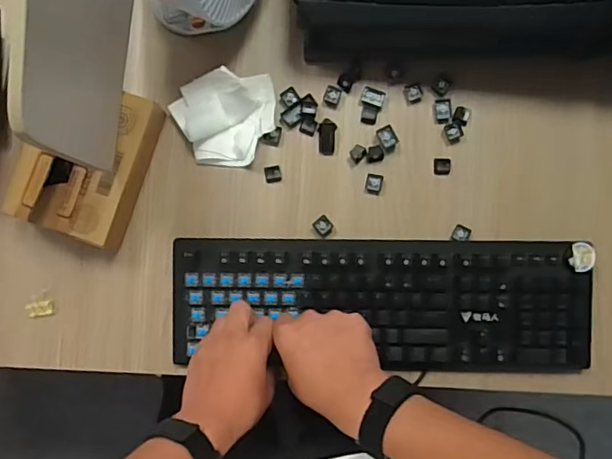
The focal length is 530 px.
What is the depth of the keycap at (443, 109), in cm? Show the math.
Edges: (442, 98), (442, 124)
True span ~ 2.9 cm
Span in the image = 124 - 98 = 26 px
Depth = focal length * true span / span in the image = 530 * 2.9 / 26 = 59.1 cm
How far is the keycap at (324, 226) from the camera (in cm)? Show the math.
Edges: (316, 219), (330, 234)
True span ~ 2.3 cm
Span in the image = sqrt((330 - 316)**2 + (234 - 219)**2) = 21 px
Depth = focal length * true span / span in the image = 530 * 2.3 / 21 = 58.0 cm
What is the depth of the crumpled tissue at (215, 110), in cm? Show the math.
Edges: (167, 108), (275, 108)
True span ~ 11.9 cm
Span in the image = 275 - 167 = 108 px
Depth = focal length * true span / span in the image = 530 * 11.9 / 108 = 58.4 cm
